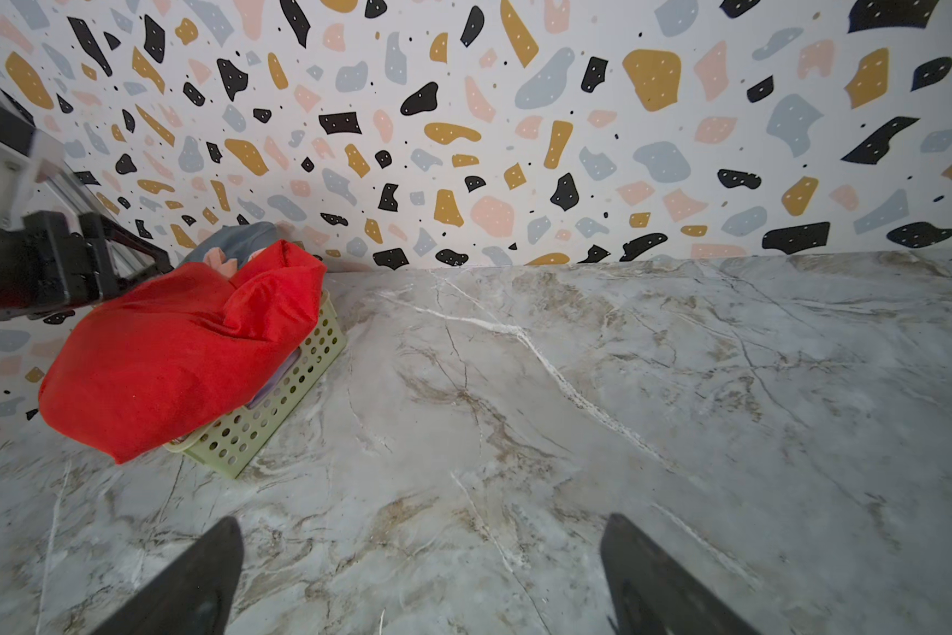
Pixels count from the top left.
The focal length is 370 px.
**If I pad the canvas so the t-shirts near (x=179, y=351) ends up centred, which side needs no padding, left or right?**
Right

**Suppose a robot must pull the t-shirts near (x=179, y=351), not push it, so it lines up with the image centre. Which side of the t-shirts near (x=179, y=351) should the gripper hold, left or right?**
Right

